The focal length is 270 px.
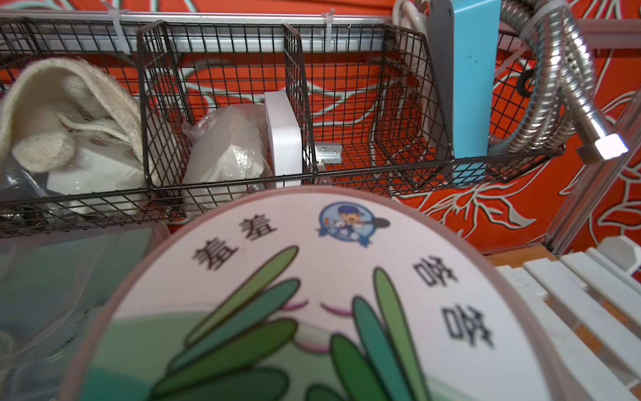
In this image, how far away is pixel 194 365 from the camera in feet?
0.153

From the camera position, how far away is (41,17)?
214mm

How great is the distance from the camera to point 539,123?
0.194 meters

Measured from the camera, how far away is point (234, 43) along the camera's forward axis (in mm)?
260

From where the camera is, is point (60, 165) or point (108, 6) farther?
point (108, 6)

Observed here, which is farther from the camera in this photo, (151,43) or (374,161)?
(374,161)

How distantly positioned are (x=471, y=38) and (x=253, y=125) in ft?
0.605

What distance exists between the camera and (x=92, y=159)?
0.178 meters

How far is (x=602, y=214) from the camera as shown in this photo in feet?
1.806

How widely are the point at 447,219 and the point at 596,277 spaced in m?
0.354

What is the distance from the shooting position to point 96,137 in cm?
18.8

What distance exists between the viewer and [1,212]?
0.172m

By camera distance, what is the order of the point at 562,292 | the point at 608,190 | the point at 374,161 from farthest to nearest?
the point at 608,190 → the point at 374,161 → the point at 562,292

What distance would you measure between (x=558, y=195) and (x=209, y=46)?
2.295ft

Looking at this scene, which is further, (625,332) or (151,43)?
(151,43)

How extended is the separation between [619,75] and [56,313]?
2.575ft

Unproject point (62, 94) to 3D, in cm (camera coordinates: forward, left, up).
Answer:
(17.7, 17.7, 6.8)

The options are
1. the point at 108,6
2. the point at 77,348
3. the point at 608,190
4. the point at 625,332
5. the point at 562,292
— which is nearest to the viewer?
the point at 625,332

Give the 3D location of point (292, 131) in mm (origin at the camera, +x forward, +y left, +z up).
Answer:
(203, 21, 50)

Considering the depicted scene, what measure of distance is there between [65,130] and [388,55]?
0.308 meters

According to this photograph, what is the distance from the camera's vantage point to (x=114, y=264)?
0.824 ft

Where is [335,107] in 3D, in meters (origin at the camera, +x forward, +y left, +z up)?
(0.357, -0.021, 0.118)

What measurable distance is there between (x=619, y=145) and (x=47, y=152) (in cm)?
35.7
